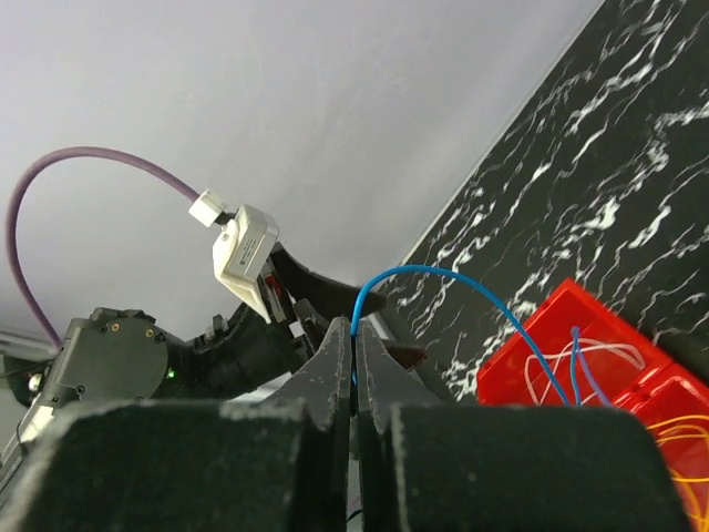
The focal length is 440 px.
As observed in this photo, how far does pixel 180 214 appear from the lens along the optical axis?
649mm

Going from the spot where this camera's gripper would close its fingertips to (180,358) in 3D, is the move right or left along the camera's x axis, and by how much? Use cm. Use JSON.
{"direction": "left", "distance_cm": 11.2}

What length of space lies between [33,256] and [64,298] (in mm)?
81

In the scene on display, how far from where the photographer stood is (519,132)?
654 mm

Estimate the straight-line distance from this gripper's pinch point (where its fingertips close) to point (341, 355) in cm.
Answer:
4.3

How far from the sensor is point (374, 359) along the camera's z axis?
4.06 inches

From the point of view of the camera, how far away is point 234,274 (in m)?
0.28

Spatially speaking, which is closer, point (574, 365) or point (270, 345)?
point (270, 345)

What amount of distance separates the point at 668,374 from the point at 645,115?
332 mm

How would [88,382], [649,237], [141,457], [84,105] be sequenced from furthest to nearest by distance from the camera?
[84,105]
[649,237]
[88,382]
[141,457]

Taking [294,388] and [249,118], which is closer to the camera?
[294,388]

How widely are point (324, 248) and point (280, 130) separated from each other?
22.0 centimetres

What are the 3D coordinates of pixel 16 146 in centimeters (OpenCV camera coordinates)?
(-42.8, -15.5, 53.6)

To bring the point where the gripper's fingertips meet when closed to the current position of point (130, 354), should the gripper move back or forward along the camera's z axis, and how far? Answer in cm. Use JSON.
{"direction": "forward", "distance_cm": 10.6}

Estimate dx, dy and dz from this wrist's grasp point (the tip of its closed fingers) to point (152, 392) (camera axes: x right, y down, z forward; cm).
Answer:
(-11.8, 5.1, 10.0)

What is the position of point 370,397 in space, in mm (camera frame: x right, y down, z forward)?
(2, 24, 81)

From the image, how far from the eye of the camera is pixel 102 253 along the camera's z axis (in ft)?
2.11

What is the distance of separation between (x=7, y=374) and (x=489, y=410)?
84.8 cm

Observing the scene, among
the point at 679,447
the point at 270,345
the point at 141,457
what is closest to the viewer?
the point at 141,457

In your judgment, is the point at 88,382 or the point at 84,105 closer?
the point at 88,382

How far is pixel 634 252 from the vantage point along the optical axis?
46.4 centimetres

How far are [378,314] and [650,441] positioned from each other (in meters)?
0.73

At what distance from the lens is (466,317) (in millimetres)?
606

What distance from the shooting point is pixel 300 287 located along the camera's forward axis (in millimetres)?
384

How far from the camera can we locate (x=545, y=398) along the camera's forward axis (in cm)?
47.9

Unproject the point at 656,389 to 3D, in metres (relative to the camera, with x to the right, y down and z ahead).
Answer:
(0.233, 0.093, 0.336)

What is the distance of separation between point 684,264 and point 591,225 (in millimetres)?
111
